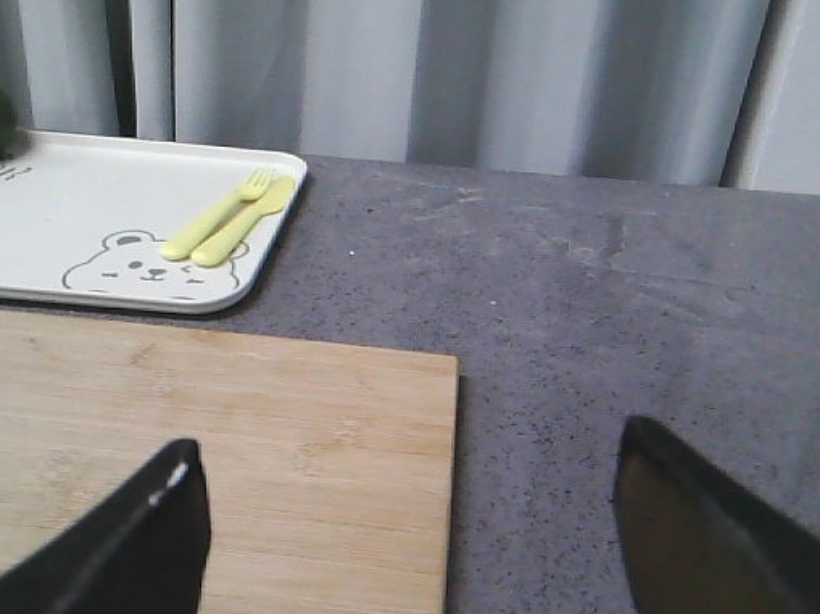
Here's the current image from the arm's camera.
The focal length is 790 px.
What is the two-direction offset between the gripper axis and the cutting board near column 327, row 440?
4.1 cm left, then 14.1 cm down

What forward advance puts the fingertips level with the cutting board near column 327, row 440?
about 23.2 cm

